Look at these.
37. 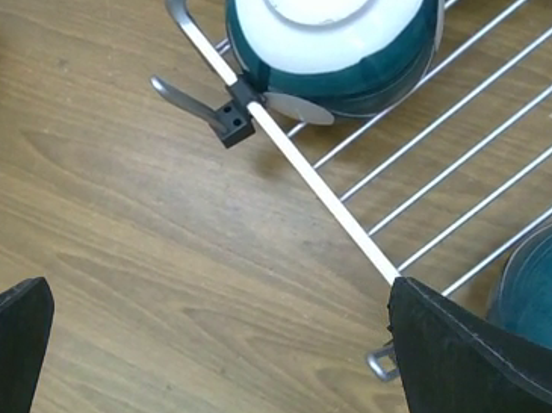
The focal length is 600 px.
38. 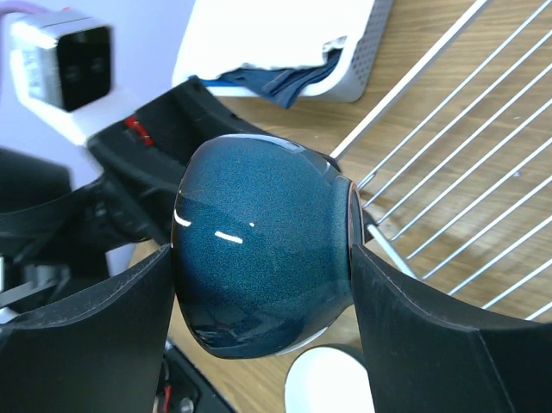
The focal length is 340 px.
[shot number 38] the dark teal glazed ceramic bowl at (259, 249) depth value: 12.9 centimeters.
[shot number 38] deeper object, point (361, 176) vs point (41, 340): Point (361, 176).
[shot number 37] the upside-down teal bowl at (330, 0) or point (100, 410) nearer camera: The upside-down teal bowl at (330, 0).
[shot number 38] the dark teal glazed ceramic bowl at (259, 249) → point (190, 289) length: 3.3 centimeters.
